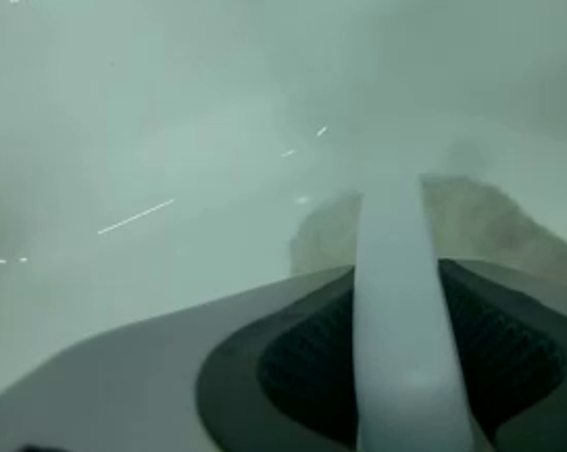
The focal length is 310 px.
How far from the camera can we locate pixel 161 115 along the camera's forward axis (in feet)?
1.16

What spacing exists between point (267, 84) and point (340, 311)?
329mm

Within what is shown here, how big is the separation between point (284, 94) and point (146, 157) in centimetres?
17.0

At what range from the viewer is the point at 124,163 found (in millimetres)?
351

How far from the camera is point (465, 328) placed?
8.6 cm

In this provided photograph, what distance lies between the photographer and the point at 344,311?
9.7 centimetres

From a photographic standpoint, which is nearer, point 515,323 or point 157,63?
point 515,323

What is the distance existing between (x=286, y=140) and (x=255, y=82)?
0.265 ft

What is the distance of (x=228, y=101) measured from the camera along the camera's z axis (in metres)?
0.36

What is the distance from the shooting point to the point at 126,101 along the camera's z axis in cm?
34.5

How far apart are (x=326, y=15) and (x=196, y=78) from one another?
170 millimetres

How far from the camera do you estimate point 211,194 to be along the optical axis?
36.3cm

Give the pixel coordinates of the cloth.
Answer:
(492, 223)

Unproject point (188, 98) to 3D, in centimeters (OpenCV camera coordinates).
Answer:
(-11.5, -13.7, 35.4)

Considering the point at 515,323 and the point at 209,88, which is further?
the point at 209,88

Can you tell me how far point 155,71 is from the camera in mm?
345

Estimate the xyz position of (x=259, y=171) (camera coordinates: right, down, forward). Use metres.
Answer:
(-0.028, -0.059, 0.367)
